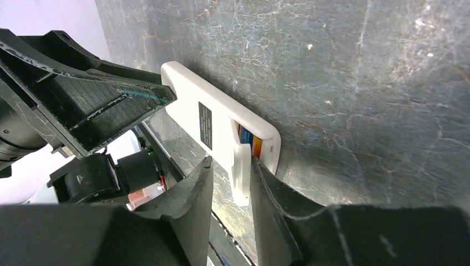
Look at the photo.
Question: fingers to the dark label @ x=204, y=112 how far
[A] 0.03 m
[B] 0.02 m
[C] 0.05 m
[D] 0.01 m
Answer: [C] 0.05 m

